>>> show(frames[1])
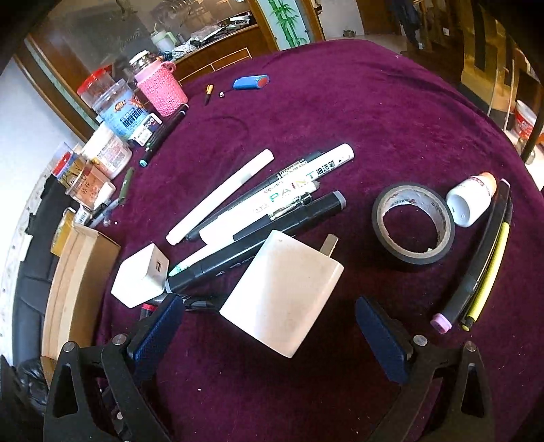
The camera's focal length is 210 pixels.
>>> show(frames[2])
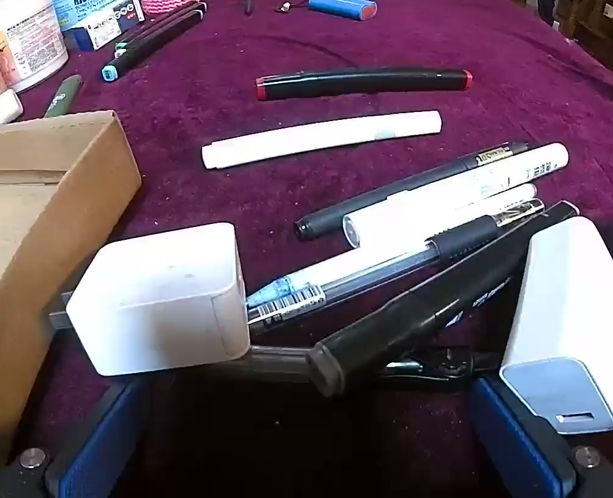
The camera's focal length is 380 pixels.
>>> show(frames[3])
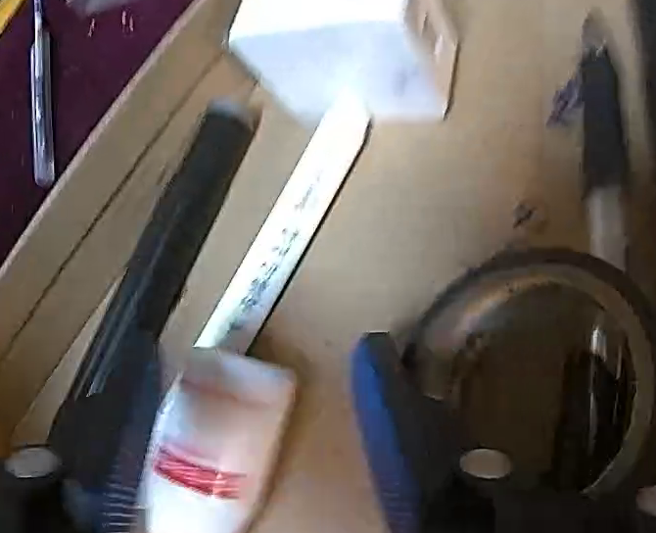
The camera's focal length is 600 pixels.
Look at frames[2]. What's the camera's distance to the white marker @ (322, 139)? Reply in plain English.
The white marker @ (322, 139) is at a depth of 0.179 m.
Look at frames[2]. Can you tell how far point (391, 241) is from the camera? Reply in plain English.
The camera sees point (391, 241) at a depth of 0.137 m.
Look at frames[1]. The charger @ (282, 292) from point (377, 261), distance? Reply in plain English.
Measured point to point, the charger @ (282, 292) and point (377, 261) are 0.066 m apart.
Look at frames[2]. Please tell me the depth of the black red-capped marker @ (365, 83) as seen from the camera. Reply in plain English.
The depth of the black red-capped marker @ (365, 83) is 0.218 m.
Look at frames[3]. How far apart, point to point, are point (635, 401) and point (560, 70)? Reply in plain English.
A straight line from point (635, 401) to point (560, 70) would be 0.094 m long.
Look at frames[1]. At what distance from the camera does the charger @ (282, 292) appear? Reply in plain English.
The estimated depth of the charger @ (282, 292) from the camera is 0.101 m.
